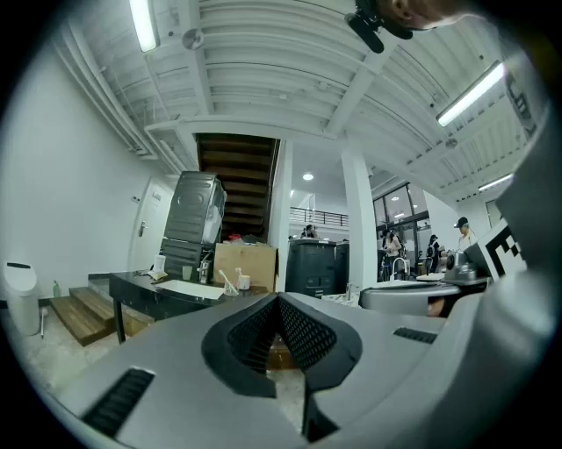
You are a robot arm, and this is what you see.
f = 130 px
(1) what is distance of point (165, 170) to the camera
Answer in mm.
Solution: 2310 millimetres
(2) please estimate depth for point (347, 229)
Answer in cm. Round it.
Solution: 562 centimetres
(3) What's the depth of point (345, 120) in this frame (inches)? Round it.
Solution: 51 inches
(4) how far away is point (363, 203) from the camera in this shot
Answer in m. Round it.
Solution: 1.36 metres
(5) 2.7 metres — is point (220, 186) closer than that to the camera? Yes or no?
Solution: yes
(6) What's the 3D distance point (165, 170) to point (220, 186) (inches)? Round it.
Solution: 83 inches
